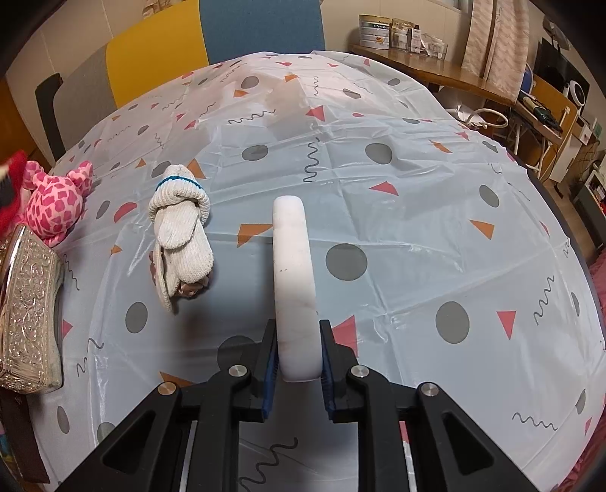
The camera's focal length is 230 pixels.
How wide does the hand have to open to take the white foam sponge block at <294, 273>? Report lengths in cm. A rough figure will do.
2 centimeters.
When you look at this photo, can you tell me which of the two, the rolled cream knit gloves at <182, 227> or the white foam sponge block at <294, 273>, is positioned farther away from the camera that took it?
The rolled cream knit gloves.
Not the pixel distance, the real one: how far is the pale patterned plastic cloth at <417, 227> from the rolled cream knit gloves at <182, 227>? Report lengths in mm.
183 millimeters.
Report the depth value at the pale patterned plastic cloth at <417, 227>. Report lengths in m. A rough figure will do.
0.18 meters.
